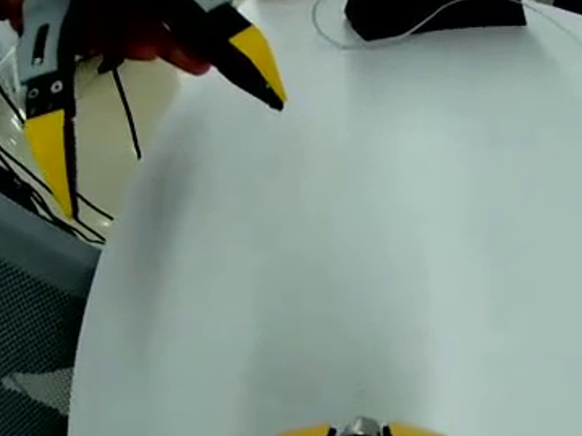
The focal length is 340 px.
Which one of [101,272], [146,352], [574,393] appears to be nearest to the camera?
[574,393]

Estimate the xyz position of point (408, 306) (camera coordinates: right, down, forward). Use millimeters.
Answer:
(61, 46, 167)

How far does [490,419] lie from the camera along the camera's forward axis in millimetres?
124

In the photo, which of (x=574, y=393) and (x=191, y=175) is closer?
(x=574, y=393)

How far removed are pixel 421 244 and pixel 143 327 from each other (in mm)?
180

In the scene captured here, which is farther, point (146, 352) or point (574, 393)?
point (146, 352)

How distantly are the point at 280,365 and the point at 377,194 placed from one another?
0.389 feet

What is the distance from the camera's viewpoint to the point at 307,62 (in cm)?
31.4

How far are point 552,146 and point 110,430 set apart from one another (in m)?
0.37

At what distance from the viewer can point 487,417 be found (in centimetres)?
12.5

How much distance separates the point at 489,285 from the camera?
0.16 metres

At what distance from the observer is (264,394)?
15.9 cm

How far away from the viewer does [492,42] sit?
0.959 feet

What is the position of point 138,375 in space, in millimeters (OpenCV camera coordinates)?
(-100, 91, 181)

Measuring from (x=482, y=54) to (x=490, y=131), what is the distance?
0.422 feet

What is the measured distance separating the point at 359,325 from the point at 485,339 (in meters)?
0.07

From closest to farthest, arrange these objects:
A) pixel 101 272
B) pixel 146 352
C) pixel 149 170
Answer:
pixel 146 352
pixel 101 272
pixel 149 170

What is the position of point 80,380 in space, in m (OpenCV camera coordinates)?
(-0.157, 0.104, 0.188)

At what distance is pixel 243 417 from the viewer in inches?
6.09

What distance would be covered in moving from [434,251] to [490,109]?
0.481ft

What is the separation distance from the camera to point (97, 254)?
0.814 feet

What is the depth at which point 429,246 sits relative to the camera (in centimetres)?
18.3
